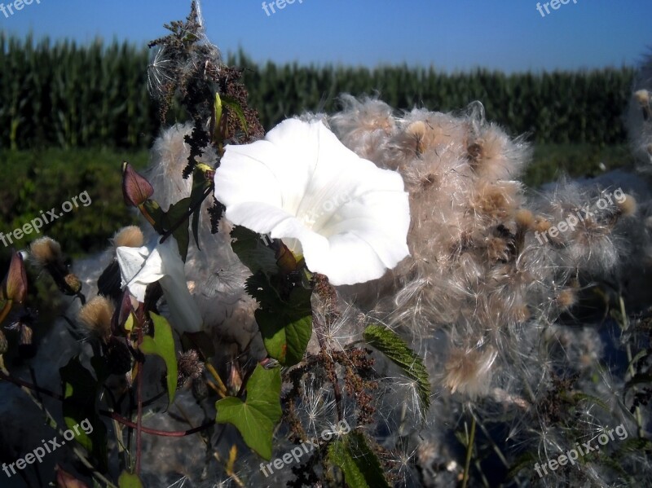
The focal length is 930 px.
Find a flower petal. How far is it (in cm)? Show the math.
Pixel: (318, 200)
Edges: (226, 151), (407, 249)
Apparent span = √((407 - 226)² + (249 - 151)²) = 206 px
Physical span ≈ 5.8 cm
Distance = focal length · physical span / apparent span = 930 · 5.8 / 206 = 26.2 cm
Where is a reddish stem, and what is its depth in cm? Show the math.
Pixel: (139, 405)
Edges: (138, 473), (139, 327)
Apparent span = √((139 - 138)² + (473 - 327)²) = 146 px
Physical span ≈ 4.2 cm
Distance = focal length · physical span / apparent span = 930 · 4.2 / 146 = 26.8 cm
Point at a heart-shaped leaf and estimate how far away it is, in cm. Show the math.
Pixel: (255, 410)
Edges: (248, 446), (263, 367)
Apparent span = √((263 - 248)² + (446 - 367)²) = 80 px
Physical span ≈ 2.2 cm
Distance = focal length · physical span / apparent span = 930 · 2.2 / 80 = 25.6 cm
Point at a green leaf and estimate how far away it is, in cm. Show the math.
Pixel: (83, 409)
Edges: (70, 359), (101, 470)
Apparent span = √((101 - 70)² + (470 - 359)²) = 115 px
Physical span ≈ 3.5 cm
Distance = focal length · physical span / apparent span = 930 · 3.5 / 115 = 28.3 cm
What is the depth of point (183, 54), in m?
0.283
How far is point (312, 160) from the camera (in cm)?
27.3
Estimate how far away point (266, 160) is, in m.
0.259
